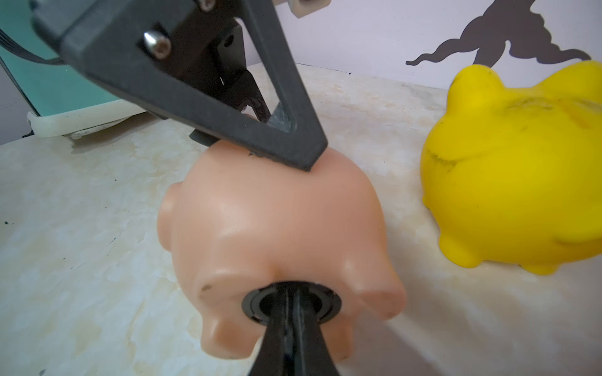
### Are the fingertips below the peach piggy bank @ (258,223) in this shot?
yes

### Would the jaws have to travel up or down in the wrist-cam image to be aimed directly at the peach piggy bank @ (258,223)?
up

